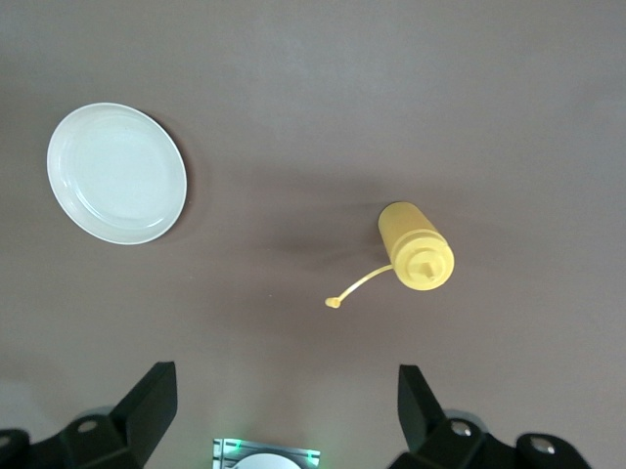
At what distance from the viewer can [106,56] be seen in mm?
505

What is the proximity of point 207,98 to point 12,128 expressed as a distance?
0.294m

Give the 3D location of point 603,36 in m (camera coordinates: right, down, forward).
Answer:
(0.360, -0.249, 0.469)

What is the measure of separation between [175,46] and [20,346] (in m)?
0.576

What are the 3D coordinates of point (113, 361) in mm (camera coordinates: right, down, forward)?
(-352, 218, 655)

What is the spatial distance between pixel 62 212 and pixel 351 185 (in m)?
0.444

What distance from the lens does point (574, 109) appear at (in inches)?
19.54

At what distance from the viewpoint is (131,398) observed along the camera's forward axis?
0.121 metres

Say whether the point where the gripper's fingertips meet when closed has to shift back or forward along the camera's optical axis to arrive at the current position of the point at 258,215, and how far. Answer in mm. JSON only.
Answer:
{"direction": "forward", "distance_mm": 397}

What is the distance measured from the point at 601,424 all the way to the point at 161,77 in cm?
89.6

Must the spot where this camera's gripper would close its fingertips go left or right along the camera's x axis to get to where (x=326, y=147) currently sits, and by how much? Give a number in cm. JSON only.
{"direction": "right", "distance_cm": 2.6}

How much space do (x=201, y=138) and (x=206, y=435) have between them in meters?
0.535

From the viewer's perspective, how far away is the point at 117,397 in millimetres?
678

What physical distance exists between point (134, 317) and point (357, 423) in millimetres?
428

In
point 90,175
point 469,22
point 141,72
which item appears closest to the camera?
point 469,22

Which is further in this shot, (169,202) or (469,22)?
(169,202)

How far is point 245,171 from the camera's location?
54.2 cm

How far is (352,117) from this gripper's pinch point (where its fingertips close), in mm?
417

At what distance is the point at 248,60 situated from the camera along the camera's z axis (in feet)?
1.632

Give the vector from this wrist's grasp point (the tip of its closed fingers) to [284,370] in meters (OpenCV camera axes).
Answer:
(-0.043, 0.170, 0.481)

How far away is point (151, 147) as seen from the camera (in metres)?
0.532

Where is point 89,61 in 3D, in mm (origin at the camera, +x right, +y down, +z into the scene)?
(-306, -238, 508)

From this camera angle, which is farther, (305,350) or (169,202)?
(305,350)

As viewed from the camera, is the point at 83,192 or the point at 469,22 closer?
the point at 469,22

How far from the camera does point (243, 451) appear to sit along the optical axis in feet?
2.309

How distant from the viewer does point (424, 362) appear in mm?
627

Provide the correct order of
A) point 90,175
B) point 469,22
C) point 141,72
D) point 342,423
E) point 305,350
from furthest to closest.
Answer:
point 342,423, point 305,350, point 90,175, point 141,72, point 469,22
